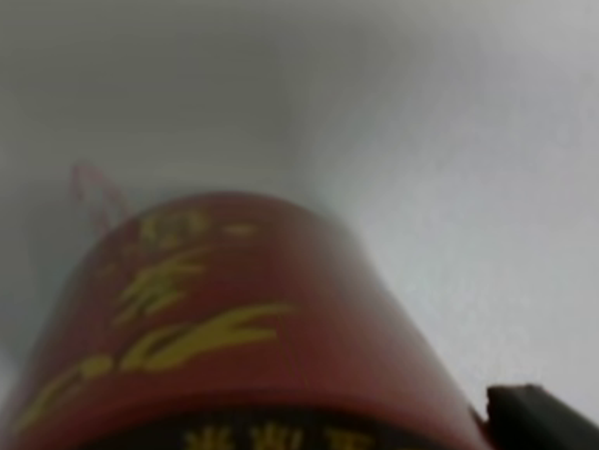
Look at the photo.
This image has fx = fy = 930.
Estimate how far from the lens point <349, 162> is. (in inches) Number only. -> 6.6
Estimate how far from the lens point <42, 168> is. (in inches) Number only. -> 6.5
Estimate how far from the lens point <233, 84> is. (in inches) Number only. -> 6.5
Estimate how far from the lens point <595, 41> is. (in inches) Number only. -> 6.6
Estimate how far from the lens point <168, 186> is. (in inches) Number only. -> 6.7
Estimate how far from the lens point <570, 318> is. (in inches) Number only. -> 6.9
